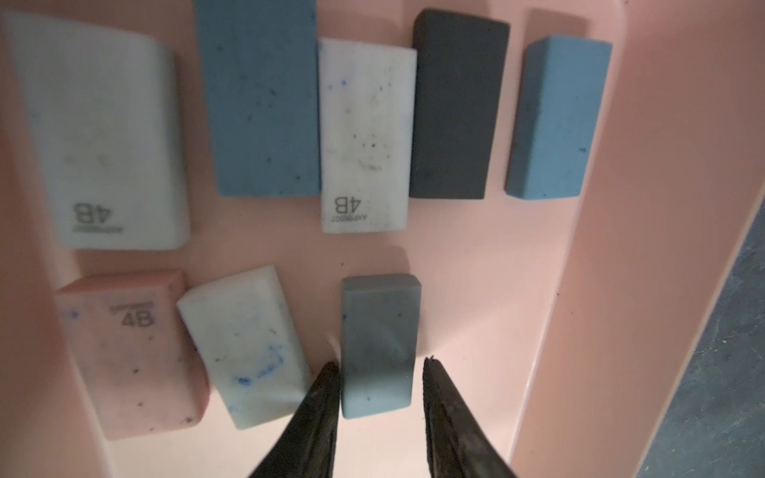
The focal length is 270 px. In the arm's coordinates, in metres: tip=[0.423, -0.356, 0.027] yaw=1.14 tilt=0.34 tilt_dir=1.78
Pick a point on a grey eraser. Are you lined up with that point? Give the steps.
Grey eraser: at (379, 326)
Where the gripper would land: (381, 380)
Error right in the picture ≈ -0.002 m
Error up in the picture ≈ 0.026 m
Picture right, in the arm's axes = (cos(yaw), sin(yaw)) = (cos(1.14), sin(1.14)) = (0.418, 0.909)
Picture up, in the arm's axes = (-sin(yaw), cos(yaw)) = (-0.909, 0.418)
Move = error right × picture right + error up × picture up = -0.002 × (0.418, 0.909) + 0.026 × (-0.909, 0.418) = (-0.024, 0.009) m
Target = tip + move = (0.423, -0.356) + (-0.024, 0.009) = (0.399, -0.347) m
Distance to move = √((-0.024)² + 0.009²) = 0.026 m
Lined up (within 0.02 m)? 0.026 ≥ 0.02, so no
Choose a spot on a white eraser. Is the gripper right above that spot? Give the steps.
White eraser: at (244, 343)
Where the gripper would land: (381, 380)
Error right in the picture ≈ -0.041 m
Error up in the picture ≈ 0.024 m
Picture right, in the arm's axes = (cos(yaw), sin(yaw)) = (cos(1.14), sin(1.14)) = (0.418, 0.909)
Picture up, in the arm's axes = (-sin(yaw), cos(yaw)) = (-0.909, 0.418)
Move = error right × picture right + error up × picture up = -0.041 × (0.418, 0.909) + 0.024 × (-0.909, 0.418) = (-0.039, -0.027) m
Target = tip + move = (0.423, -0.356) + (-0.039, -0.027) = (0.384, -0.383) m
Distance to move = √((-0.039)² + (-0.027)²) = 0.047 m
Lined up (within 0.02 m)? 0.047 ≥ 0.02, so no
